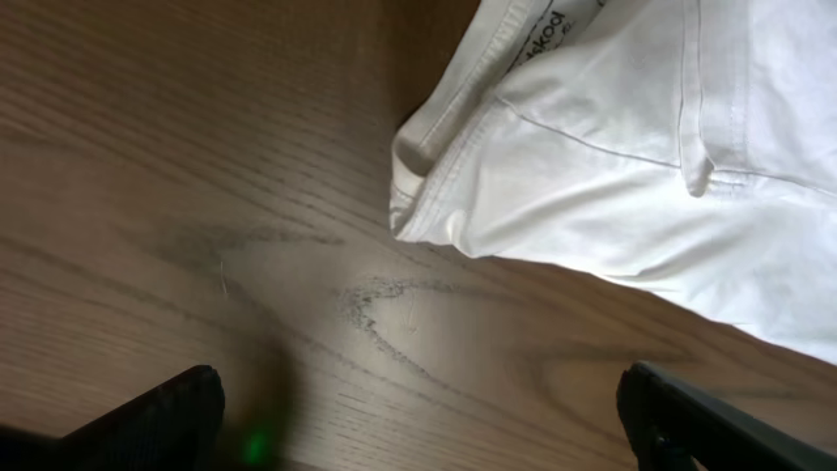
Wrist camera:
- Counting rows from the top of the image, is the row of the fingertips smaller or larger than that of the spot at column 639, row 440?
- The row number is smaller for the fingertips.
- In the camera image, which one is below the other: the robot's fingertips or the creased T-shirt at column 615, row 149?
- The robot's fingertips appear below the creased T-shirt at column 615, row 149 in the camera image.
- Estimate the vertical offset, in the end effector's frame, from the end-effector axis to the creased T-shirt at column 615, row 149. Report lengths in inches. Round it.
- Go 1 in up.
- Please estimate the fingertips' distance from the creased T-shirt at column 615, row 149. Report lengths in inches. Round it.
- Estimated at 6 in.
